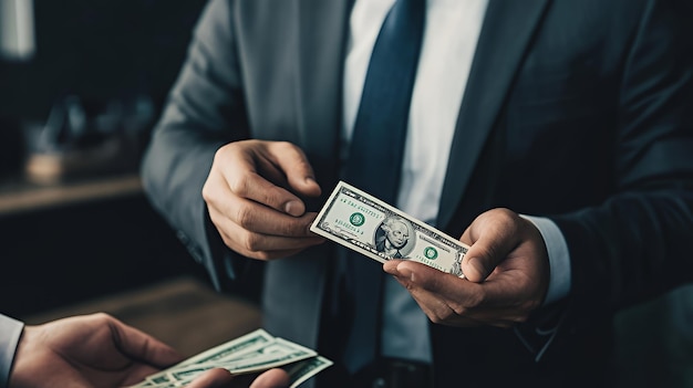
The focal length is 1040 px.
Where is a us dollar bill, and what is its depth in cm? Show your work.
Pixel: (385, 231)
Edge pixels: (322, 208), (462, 259)
Size in pixels = sqrt((462 - 322)^2 + (259 - 208)^2) = 149 px
Physical size ≈ 13.6 cm
Distance = focal length * physical size / size in pixels = 1040 * 13.6 / 149 = 94.9 cm
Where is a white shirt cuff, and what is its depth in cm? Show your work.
Pixel: (555, 258)
Edge pixels: (546, 218), (562, 297)
Size in pixels = sqrt((562 - 546)^2 + (297 - 218)^2) = 81 px
Physical size ≈ 7.4 cm
Distance = focal length * physical size / size in pixels = 1040 * 7.4 / 81 = 95.0 cm
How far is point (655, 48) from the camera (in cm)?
101.1
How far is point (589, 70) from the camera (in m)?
1.023
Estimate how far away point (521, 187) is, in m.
1.036
